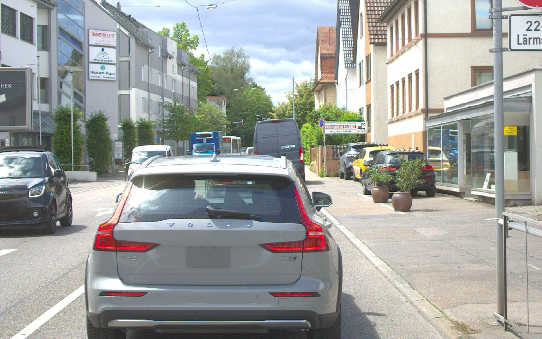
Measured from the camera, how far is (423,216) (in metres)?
21.6

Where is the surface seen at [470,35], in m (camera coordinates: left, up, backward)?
(-7.69, 4.96, -36.90)

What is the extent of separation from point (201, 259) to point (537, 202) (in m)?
17.0

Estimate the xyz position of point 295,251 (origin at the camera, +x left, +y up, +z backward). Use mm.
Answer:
(-173, -549, -6286)

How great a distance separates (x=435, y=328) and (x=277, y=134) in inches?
1224

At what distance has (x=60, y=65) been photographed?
59.9m

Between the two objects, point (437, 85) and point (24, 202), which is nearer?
point (24, 202)

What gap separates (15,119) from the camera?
43763 millimetres

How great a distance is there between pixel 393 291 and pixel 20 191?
365 inches

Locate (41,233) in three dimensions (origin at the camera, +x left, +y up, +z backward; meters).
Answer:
(4.24, -1.24, -17.97)

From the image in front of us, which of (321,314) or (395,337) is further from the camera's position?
(395,337)

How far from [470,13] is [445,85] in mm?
2906

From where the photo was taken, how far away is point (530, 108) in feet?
72.4

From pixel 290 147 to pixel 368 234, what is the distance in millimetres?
22004

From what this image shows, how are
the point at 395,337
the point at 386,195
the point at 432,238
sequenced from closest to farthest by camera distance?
the point at 395,337, the point at 432,238, the point at 386,195

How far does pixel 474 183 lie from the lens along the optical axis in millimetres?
26860

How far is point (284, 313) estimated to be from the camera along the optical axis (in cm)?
617

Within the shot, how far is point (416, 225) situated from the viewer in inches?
754

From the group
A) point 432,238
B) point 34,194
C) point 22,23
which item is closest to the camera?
point 432,238

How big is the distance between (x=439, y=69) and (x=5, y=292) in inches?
1128

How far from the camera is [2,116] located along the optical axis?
43839 mm

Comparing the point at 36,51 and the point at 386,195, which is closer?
the point at 386,195

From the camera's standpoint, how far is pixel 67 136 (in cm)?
5151
